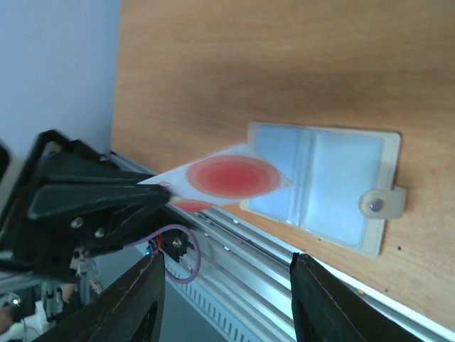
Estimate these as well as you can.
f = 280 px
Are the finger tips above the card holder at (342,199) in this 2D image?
no
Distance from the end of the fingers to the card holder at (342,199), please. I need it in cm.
18.2
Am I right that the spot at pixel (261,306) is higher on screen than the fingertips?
no
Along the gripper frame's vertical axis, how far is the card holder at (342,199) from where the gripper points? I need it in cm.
5.9 down
